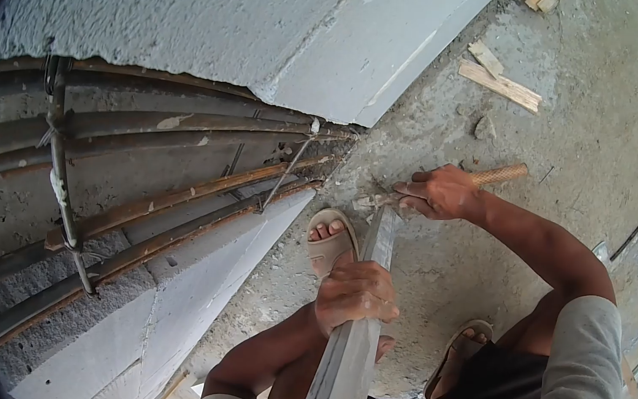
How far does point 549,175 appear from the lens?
0.38 metres

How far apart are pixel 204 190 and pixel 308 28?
0.390 feet

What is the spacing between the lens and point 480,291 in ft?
1.60

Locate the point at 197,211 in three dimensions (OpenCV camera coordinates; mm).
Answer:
(-147, 15, 287)

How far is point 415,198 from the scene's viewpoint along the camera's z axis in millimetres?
413

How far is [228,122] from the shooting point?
13.0 cm

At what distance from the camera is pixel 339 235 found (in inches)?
21.33

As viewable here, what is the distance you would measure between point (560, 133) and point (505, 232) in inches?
12.21

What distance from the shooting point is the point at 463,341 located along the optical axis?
19.22 inches

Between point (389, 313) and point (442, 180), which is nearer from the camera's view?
point (389, 313)

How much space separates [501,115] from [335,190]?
15.20 inches

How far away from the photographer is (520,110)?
1.241 feet

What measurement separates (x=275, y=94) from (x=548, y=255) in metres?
0.37

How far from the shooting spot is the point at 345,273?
0.27 m

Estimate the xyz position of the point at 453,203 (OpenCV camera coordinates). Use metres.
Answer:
(0.209, 0.007, 0.365)

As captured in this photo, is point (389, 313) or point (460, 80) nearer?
point (389, 313)

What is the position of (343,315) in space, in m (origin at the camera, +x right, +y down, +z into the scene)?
(0.021, 0.110, 0.227)

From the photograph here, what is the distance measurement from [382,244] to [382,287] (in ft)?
0.43

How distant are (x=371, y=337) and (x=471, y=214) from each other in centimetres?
25.5

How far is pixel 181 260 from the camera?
8.80 inches
